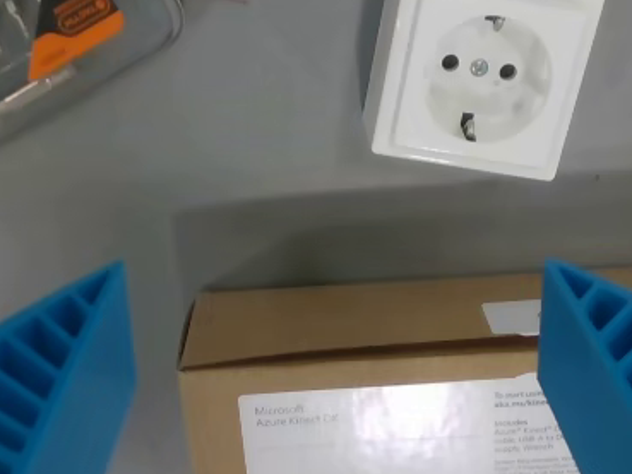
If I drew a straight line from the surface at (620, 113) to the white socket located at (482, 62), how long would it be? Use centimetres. The distance is about 7.0 cm.
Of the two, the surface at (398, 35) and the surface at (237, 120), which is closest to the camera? The surface at (398, 35) sits closer.
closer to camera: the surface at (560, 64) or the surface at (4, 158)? That's the surface at (560, 64).
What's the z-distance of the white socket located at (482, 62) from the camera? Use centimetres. About 33.6 cm from the camera.
